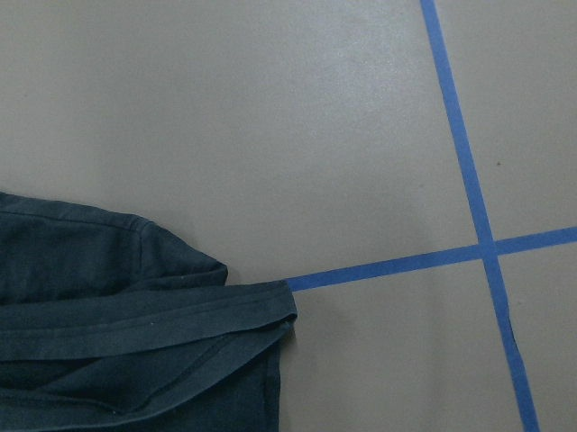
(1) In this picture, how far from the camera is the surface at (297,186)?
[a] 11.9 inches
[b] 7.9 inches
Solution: a
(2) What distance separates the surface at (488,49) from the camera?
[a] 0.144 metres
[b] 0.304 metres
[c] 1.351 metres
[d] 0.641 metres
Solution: b
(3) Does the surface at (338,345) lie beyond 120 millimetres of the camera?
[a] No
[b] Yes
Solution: b
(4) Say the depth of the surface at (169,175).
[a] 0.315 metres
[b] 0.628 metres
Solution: a
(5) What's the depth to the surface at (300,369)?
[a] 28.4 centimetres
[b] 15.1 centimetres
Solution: a
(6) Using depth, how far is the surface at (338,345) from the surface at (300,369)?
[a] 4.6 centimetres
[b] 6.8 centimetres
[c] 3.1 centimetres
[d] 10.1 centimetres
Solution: c
